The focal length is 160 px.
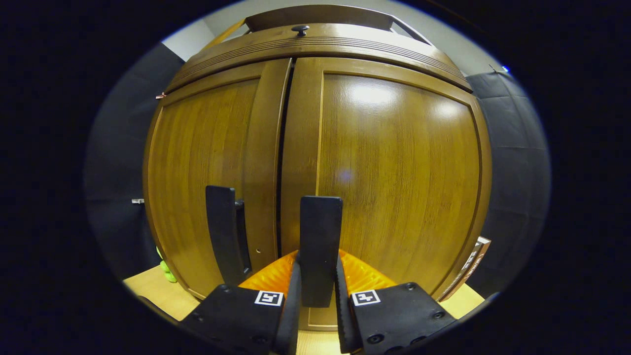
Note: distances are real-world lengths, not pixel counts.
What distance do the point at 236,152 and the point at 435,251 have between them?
25.5 centimetres

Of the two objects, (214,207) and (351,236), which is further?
(351,236)

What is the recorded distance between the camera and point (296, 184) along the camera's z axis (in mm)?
134

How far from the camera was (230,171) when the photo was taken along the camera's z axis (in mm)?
145

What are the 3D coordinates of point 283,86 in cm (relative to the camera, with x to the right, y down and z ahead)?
(-3.5, -11.2, 13.4)

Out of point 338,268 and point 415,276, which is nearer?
point 338,268

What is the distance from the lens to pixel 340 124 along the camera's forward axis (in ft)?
0.435

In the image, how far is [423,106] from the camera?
124 mm

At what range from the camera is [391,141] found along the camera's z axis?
13.0 centimetres

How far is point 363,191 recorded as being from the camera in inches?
5.31

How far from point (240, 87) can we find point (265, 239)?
0.649 ft

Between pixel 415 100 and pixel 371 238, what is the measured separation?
16.9 cm

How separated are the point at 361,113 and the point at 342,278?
6.02 inches

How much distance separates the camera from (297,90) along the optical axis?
0.131 metres

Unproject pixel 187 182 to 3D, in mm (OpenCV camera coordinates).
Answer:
(-161, 1, 149)

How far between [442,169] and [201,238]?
0.299m

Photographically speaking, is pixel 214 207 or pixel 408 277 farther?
pixel 408 277

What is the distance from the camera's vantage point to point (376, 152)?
132mm

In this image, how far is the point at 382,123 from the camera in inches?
5.11

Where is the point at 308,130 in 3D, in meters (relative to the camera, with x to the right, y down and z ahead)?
(-0.007, -0.050, 0.132)

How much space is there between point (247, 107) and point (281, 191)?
4.30 inches
